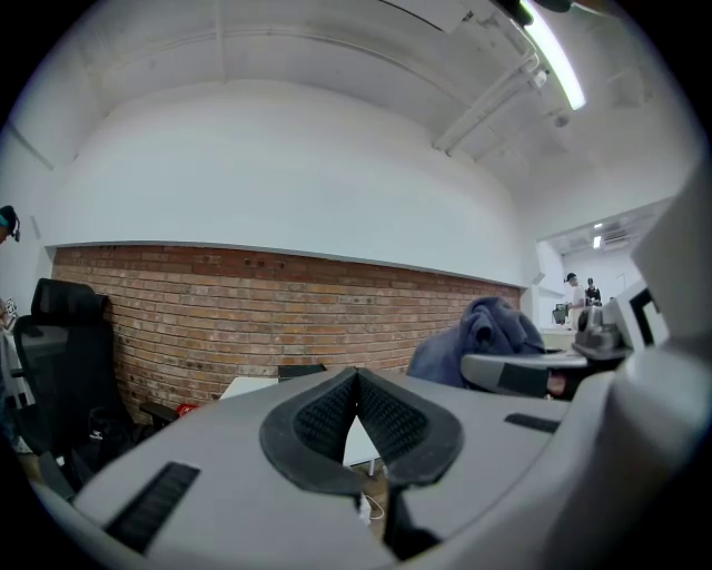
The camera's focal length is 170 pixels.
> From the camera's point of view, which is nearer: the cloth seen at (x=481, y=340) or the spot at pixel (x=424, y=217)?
cloth seen at (x=481, y=340)
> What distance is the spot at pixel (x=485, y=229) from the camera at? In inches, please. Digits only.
57.9
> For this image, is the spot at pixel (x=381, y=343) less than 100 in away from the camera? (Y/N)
Y
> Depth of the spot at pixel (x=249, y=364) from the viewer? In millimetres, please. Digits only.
771
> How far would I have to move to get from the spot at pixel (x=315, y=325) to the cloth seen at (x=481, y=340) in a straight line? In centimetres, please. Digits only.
89.3
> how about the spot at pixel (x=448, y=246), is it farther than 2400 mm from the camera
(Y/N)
N
